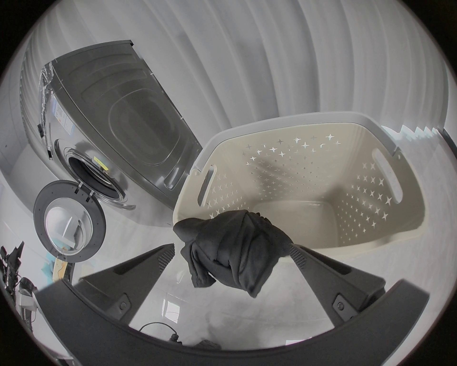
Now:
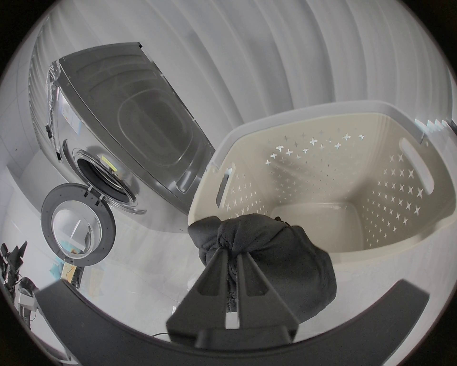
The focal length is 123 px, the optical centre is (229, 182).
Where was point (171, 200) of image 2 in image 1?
[159, 196]
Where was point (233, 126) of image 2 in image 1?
[219, 125]
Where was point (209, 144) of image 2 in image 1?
[196, 141]
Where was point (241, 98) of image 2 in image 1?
[228, 99]
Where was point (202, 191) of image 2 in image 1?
[185, 192]
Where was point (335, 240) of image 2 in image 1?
[311, 236]
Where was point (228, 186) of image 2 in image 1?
[209, 187]
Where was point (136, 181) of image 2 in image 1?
[125, 178]
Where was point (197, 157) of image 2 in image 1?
[184, 155]
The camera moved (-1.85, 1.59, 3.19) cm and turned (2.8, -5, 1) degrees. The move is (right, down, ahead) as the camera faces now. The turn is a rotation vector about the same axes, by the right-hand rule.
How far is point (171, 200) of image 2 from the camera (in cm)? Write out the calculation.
In image 1: (159, 196)
Lens distortion: too large to triangulate
Estimated depth ≈ 36.5 cm
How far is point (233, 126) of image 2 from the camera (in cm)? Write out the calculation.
In image 1: (219, 125)
Lens distortion: small
Without the rotation = (219, 125) rotated by (-2.8, 5, -1) degrees = (229, 132)
Disparity in y = 132 − 126 = 6 px, too small to triangulate
Estimated depth ≈ 61.6 cm
